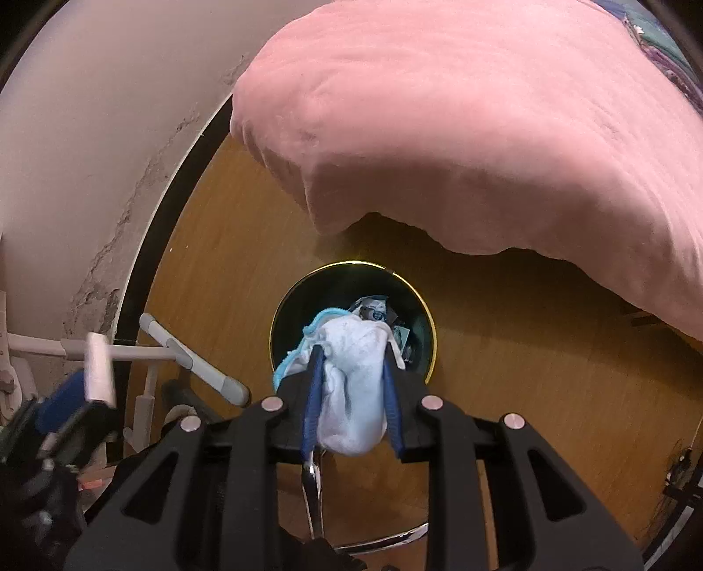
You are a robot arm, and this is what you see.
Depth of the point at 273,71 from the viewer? Somewhere near 0.267 m.
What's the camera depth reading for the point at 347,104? Roughly 0.234 m.
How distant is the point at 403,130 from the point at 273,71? It's about 0.219 m.
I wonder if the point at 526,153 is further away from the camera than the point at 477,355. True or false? false
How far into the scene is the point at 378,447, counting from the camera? Roughly 0.537 m from the viewpoint.
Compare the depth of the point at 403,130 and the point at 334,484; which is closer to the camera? The point at 403,130, it seems.
